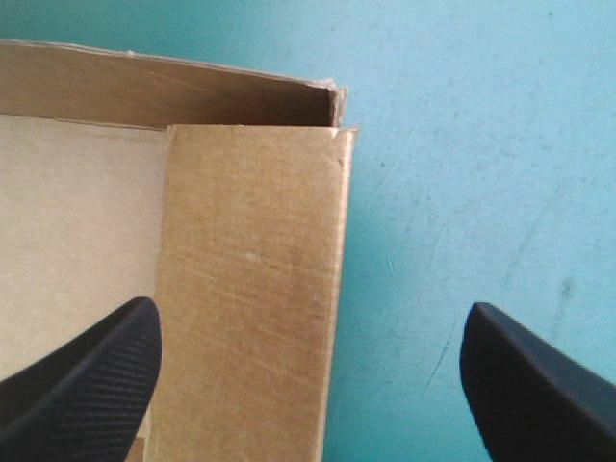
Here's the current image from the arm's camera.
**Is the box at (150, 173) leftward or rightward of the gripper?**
left

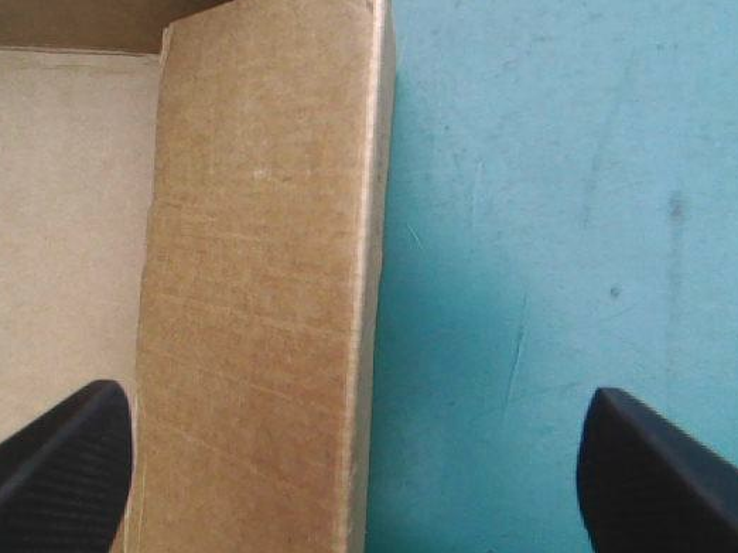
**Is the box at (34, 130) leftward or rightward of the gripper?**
left

